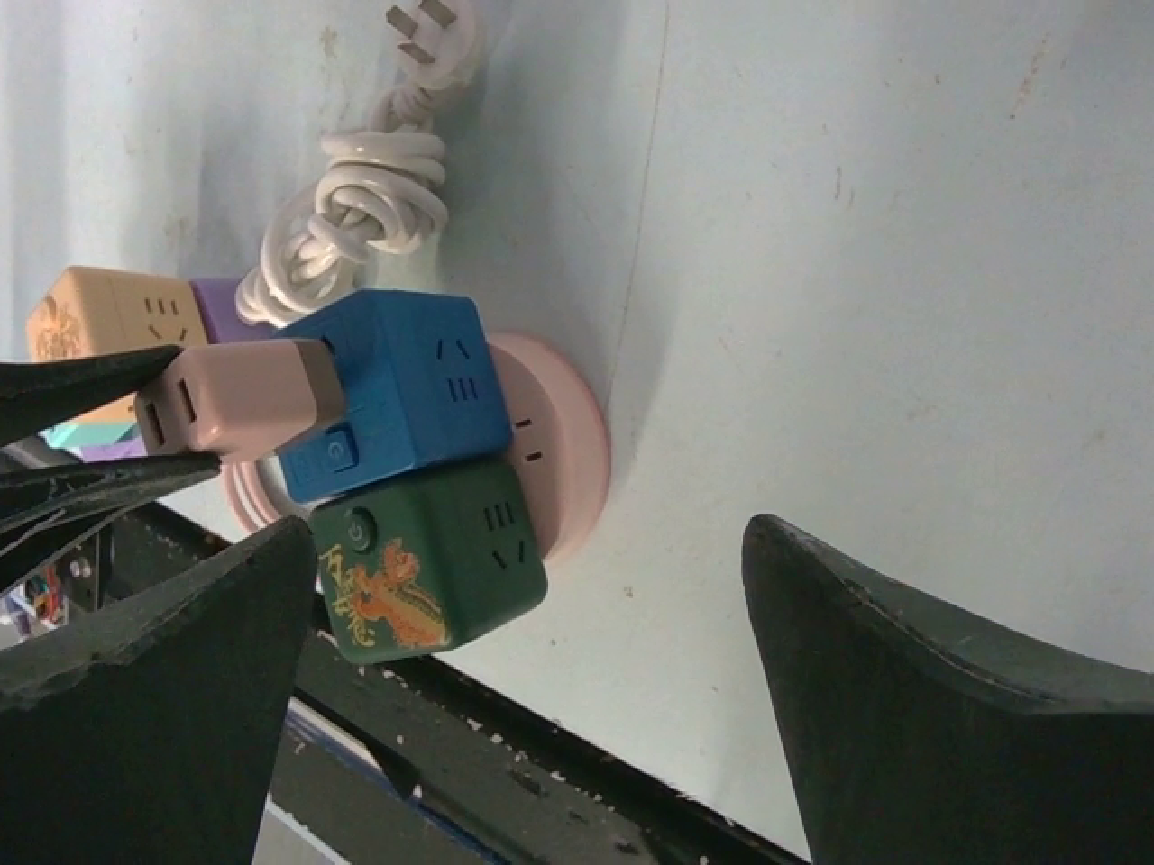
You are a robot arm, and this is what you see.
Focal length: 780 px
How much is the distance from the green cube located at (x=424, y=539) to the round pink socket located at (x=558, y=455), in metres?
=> 0.065 metres
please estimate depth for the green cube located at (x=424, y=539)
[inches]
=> 9.5 inches
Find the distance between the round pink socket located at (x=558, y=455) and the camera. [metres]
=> 0.283 metres
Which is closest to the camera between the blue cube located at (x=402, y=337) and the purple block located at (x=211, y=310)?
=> the blue cube
